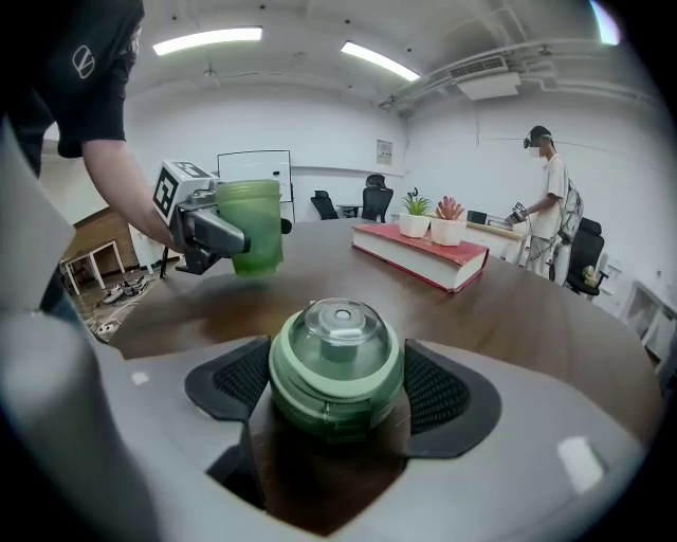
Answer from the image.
[INFO] depth of the spot at pixel [475, 198]: 7.4 ft
[INFO] range to the spot at pixel [333, 169]: 10.1 ft
[INFO] estimated depth of the spot at pixel [330, 253]: 1.2 ft
[INFO] nearest to cam (the spot at pixel [369, 168]|the spot at pixel [312, 148]): the spot at pixel [312, 148]
